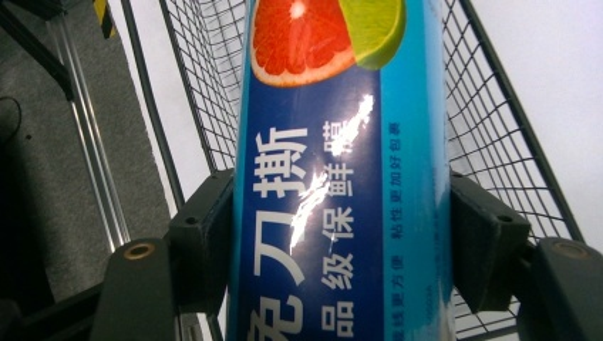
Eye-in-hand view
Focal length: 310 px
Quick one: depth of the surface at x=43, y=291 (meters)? 1.03 meters
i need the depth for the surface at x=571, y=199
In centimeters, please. 19 centimeters
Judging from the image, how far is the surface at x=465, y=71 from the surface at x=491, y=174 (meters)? 0.07 meters
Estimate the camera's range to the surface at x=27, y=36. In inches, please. 40 inches
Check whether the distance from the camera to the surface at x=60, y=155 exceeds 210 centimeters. nope
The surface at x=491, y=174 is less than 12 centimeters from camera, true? nope
